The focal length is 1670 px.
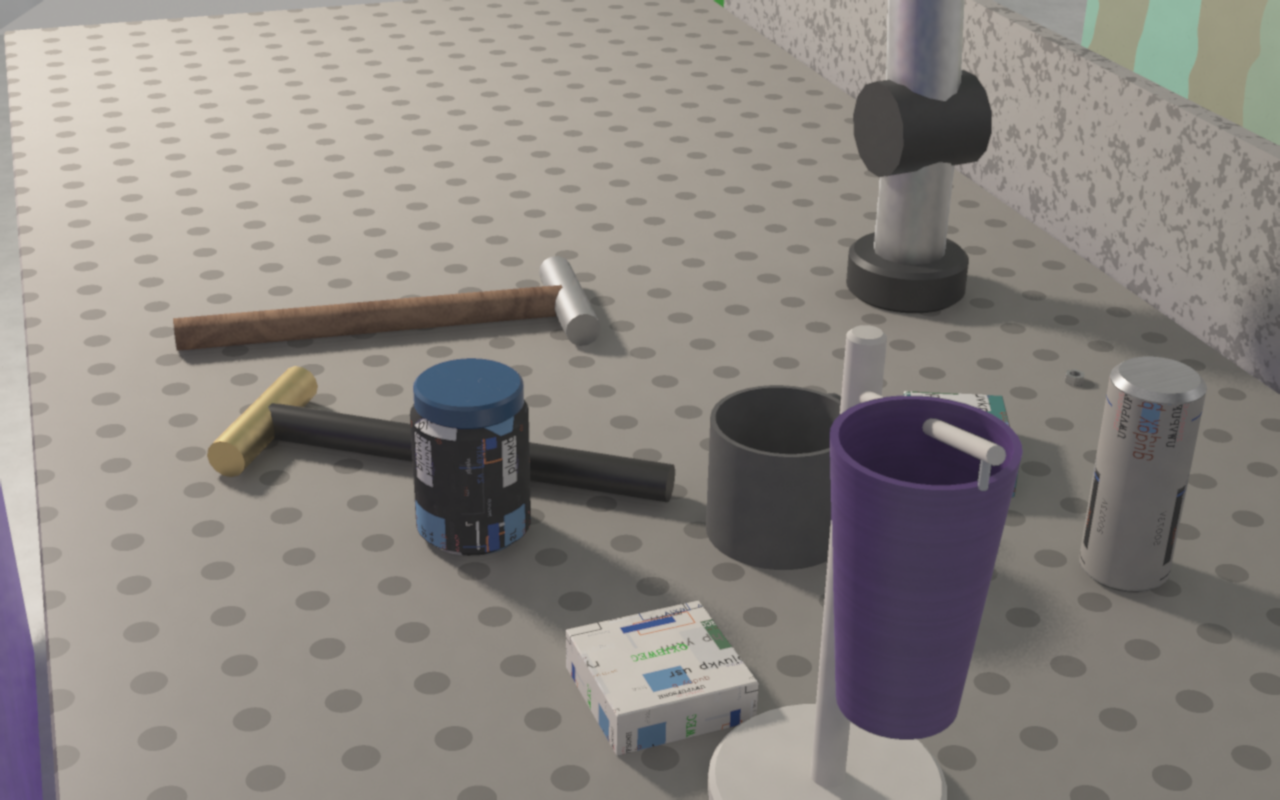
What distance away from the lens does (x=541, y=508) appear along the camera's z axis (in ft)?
3.481

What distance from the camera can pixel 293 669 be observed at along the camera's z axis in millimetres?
913

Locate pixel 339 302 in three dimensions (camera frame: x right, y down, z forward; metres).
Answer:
(-0.238, -0.077, 1.325)

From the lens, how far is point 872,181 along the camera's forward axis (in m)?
1.576

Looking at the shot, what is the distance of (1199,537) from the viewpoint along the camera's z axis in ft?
3.421

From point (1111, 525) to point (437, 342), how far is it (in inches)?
20.95

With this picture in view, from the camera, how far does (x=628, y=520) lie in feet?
3.445

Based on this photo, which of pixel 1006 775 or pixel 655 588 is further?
pixel 655 588

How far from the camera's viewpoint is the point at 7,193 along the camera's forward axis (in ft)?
12.785

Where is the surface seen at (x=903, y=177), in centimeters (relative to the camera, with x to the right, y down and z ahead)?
(20.4, -17.2, 128.9)

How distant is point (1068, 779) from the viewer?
84.4 cm

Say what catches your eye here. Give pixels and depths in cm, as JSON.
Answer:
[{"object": "hammer", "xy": [393, 442], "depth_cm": 109.5}, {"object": "can", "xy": [1141, 472], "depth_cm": 94.6}]

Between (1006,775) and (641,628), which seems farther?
(641,628)

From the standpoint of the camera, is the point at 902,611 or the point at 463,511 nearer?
the point at 902,611

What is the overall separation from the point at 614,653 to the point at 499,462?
153 mm

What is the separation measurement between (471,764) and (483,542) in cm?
18.5

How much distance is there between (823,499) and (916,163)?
15.10 inches

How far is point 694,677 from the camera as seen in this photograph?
0.869 meters
